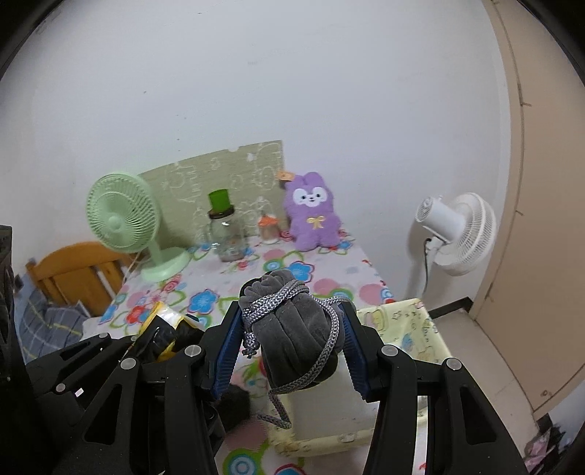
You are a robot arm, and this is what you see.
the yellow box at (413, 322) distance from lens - 25.7 centimetres
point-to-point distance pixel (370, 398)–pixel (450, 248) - 71.7 centimetres
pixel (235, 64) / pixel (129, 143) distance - 39.9 centimetres
